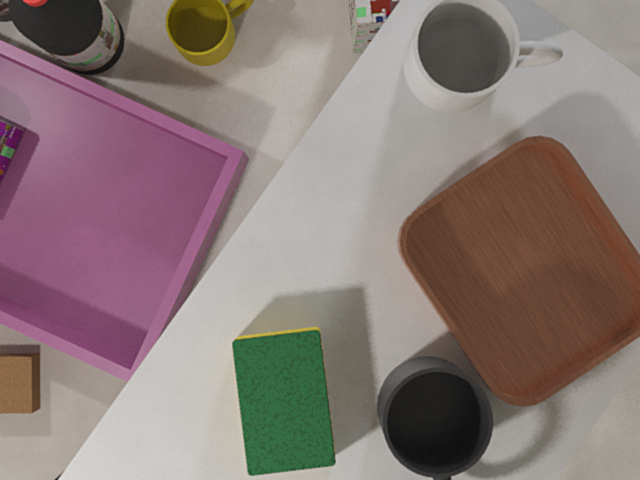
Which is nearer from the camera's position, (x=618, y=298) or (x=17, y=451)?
(x=618, y=298)

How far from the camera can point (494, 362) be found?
3.009 ft

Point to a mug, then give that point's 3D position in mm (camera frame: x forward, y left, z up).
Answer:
(203, 28), at (1548, 147, 266)

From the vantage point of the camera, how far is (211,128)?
1.551 m

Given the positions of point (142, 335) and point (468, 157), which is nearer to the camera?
point (468, 157)

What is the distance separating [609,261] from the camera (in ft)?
3.011

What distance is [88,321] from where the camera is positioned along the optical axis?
1.547m

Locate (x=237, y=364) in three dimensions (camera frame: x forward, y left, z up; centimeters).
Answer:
(88.2, 5.9, -8.9)

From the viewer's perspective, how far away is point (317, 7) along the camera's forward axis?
1552mm

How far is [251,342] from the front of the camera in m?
0.882

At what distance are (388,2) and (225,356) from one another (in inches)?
22.42

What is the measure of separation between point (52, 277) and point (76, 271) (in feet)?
0.102

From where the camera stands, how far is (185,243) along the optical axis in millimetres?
1547

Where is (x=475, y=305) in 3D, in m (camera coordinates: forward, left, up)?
(0.918, -0.116, -0.049)

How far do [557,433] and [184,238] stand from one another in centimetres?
73.2

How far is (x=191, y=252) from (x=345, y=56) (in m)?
0.329

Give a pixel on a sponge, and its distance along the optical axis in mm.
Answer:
(283, 401), 882 mm

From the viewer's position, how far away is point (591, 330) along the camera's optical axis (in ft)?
3.010

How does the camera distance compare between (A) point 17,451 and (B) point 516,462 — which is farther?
(A) point 17,451
